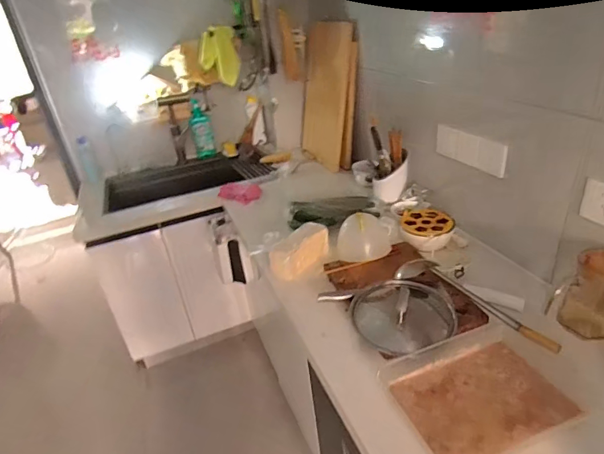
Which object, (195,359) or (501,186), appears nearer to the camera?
(501,186)

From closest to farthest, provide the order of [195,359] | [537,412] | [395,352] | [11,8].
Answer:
1. [537,412]
2. [395,352]
3. [11,8]
4. [195,359]

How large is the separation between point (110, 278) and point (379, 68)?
1.632 m

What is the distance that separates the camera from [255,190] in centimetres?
165.4

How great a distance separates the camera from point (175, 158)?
2.022m

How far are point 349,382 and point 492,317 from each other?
350mm

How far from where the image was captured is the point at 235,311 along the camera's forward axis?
2045 millimetres

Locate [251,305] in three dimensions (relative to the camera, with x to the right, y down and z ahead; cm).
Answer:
(-24.5, 38.0, 201.0)

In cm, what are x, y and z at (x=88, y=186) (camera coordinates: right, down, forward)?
(-97.8, -18.4, 191.1)

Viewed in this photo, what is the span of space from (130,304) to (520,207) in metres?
1.595

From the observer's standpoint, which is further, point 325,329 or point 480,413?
point 325,329

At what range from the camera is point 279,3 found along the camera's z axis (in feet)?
5.596

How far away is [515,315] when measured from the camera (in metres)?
0.921

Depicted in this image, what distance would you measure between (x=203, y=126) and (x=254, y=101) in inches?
11.06

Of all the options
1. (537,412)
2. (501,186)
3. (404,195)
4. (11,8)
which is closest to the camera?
(537,412)

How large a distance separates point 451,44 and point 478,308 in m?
1.706

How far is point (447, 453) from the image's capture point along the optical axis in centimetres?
67.1

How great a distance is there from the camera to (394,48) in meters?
2.133

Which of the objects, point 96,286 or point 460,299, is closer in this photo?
point 460,299

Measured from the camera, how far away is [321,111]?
194.2 cm

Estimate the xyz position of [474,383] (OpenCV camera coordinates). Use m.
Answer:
(0.324, 0.294, 0.784)

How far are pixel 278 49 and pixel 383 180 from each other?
83.8 cm

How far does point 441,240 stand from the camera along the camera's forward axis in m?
1.151
